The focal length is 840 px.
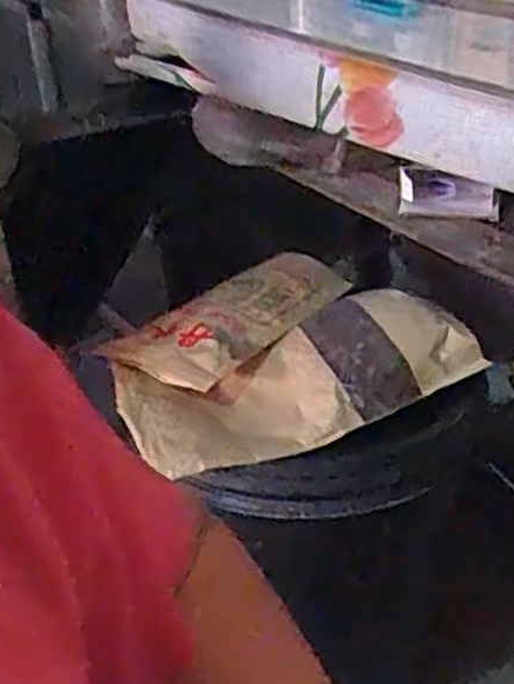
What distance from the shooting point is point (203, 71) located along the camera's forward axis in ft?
2.536

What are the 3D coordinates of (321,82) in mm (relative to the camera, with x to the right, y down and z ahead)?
(47, -190, 618)

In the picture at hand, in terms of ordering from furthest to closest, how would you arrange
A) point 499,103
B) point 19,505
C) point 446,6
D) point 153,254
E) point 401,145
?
point 153,254, point 446,6, point 401,145, point 499,103, point 19,505

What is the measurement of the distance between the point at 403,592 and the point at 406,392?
22.8cm

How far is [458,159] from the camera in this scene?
0.551m

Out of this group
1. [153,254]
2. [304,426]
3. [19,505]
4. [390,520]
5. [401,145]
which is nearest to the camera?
[19,505]

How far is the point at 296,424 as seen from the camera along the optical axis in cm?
73.5

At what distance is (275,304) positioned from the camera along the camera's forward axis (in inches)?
33.89

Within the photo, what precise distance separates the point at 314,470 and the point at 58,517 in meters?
0.469

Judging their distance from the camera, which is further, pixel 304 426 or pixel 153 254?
pixel 153 254

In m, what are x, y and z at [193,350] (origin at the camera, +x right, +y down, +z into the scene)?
(-0.061, 0.008, 0.812)

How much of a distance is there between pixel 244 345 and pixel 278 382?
0.167 feet

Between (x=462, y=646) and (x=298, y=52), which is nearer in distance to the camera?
(x=298, y=52)

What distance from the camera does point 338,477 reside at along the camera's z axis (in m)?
0.693

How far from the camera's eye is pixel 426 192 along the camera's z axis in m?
0.714

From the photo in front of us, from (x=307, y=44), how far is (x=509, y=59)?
0.155 meters

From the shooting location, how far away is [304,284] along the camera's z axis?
887mm

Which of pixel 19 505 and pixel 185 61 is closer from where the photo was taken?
pixel 19 505

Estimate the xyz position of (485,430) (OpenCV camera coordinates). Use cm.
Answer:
(25.0, 9.7, 90.9)

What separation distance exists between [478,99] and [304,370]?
1.121 feet

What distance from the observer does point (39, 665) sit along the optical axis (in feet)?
0.749

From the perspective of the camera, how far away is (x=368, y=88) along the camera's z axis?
587 mm

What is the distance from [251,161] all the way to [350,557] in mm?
408
